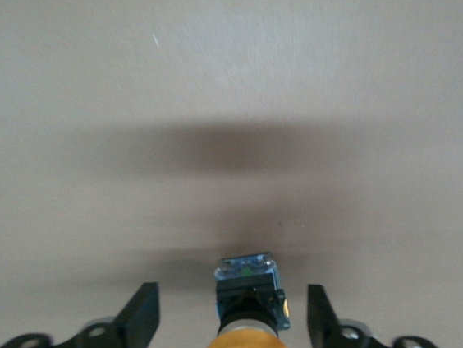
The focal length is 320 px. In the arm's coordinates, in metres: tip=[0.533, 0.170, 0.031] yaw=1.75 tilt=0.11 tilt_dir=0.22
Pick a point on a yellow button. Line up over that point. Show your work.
Yellow button: pixel (245, 345)
Spot straight below the gripper: (235, 298)
Gap right in the image ≈ 0.006 m
Gap up in the image ≈ 0.005 m, after correcting for the viewing angle (in raw pixels, the point is below the landing spot)
Image right, in the arm's axes = (cos(yaw), sin(yaw)) = (cos(1.75), sin(1.75)) = (-0.178, 0.984)
Image up, in the arm's axes = (-sin(yaw), cos(yaw)) = (-0.984, -0.178)
Move = gap right × image right + gap up × image up = 0.006 × (-0.178, 0.984) + 0.005 × (-0.984, -0.178) = (-0.006, 0.005) m
New position = tip + move = (0.533, 0.170) + (-0.006, 0.005) = (0.527, 0.175) m
Distance to move = √((-0.006)² + 0.005²) = 0.008 m
Lined up already (within 0.02 m)? 0.008 < 0.02, so yes
